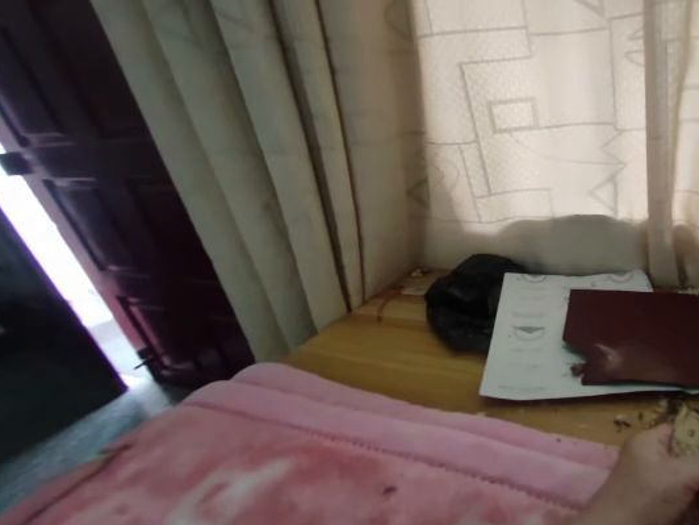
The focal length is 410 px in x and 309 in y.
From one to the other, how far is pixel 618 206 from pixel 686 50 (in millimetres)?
292

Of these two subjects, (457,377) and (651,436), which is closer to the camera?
(651,436)

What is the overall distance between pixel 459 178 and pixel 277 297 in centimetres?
39.8

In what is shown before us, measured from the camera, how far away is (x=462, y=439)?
1.330ft

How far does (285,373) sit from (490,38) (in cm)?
59.6

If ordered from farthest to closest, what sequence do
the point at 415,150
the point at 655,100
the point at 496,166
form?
the point at 415,150 > the point at 496,166 > the point at 655,100

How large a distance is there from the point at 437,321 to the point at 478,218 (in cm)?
21.3

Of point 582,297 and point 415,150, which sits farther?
point 415,150

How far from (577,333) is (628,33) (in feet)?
1.663

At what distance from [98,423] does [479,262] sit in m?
1.669

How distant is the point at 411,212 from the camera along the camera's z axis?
2.456 ft

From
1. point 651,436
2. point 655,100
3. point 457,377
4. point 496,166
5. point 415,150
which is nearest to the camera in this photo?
point 651,436

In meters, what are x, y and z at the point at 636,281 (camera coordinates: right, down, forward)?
(0.415, 0.056, 0.551)

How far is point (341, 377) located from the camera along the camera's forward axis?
1.872 feet

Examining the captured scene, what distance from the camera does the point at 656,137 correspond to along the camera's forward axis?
363 mm

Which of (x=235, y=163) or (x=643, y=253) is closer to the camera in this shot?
(x=643, y=253)

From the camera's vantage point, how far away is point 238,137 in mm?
646

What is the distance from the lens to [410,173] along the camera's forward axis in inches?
27.43

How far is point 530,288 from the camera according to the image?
60.7 cm

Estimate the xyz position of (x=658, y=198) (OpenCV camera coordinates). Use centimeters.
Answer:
(37.2, -9.4, 42.4)

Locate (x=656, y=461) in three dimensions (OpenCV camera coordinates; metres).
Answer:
(0.194, 0.179, 0.257)

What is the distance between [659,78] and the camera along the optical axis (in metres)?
0.320

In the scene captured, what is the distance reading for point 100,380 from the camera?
206.1cm
